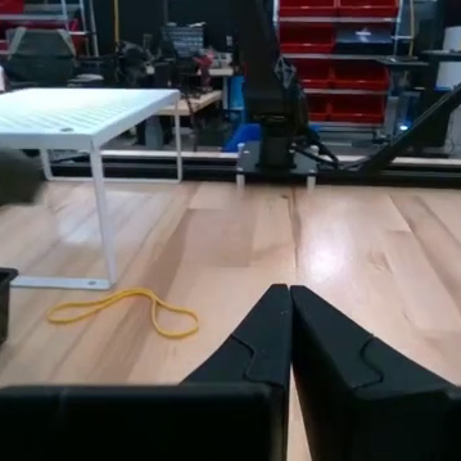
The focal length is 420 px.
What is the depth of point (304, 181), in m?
0.641
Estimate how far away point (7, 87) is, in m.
2.181
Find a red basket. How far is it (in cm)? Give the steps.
Pixel: (358, 75)
Edge pixels: (332, 73), (387, 77)
Span in pixels = sqrt((387 - 332)^2 + (77 - 73)^2) = 55 px
Real span: about 45.0 cm
Depth = focal length * real span / span in pixels = 420 * 45.0 / 55 = 343.6 cm
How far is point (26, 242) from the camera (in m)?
0.455
